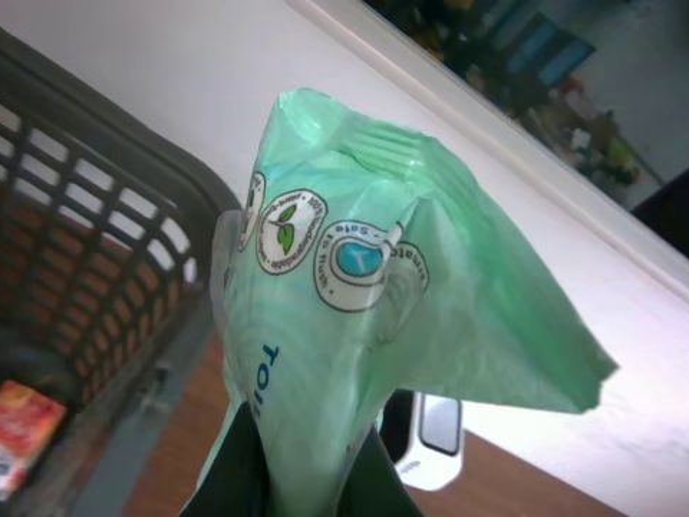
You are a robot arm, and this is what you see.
- What distance is the spot at (325, 244) from the camera at? Reply in plain English.
- 77 millimetres, roughly.
- Which of the spot at (3, 82) and the spot at (394, 155) is at the front, depth-wise? Reply in plain English.
- The spot at (394, 155), by the look of it.
- Is the spot at (547, 477) less than 600 millimetres from the camera?
- No
- Please report the distance between the lens and the spot at (92, 30). Reply in plain English.
- Depth: 420 millimetres.
- how far away is the spot at (58, 319) from the camera in this shot
Reply in plain English.
- That's 365 millimetres.
- Where along the depth axis is the spot at (171, 297), counting from the camera? Reply in plain English.
- It's roughly 293 millimetres from the lens.
